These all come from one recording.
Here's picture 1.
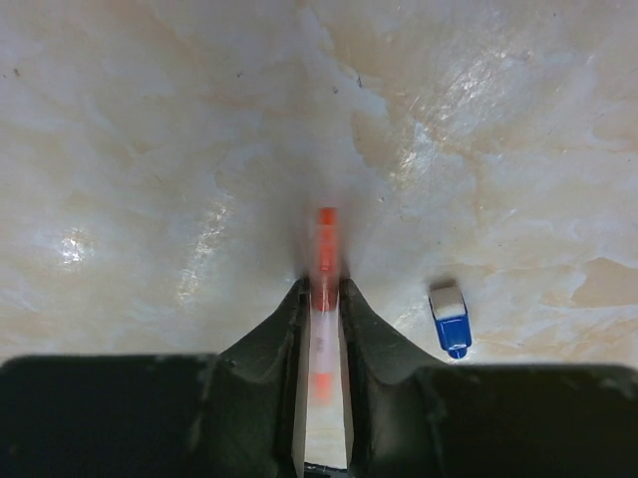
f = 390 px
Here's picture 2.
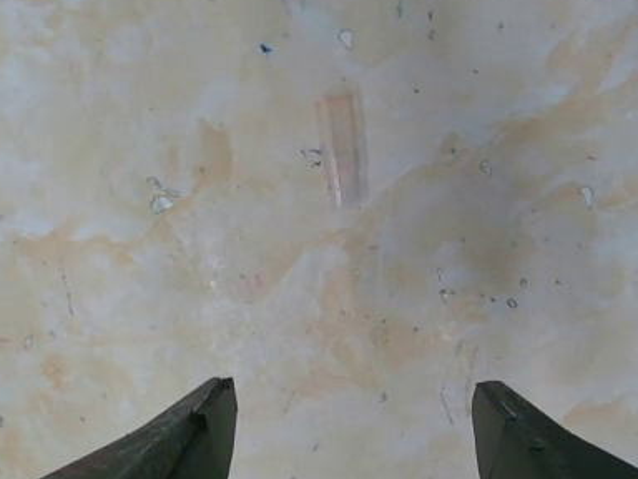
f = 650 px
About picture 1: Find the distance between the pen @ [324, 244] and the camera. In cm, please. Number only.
13.4
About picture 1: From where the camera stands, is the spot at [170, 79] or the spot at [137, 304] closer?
spot at [170, 79]
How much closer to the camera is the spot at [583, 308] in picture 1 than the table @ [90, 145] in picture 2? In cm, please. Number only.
7.4
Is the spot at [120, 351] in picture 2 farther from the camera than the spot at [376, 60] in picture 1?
yes
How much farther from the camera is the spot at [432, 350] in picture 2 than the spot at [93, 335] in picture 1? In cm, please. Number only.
3.7
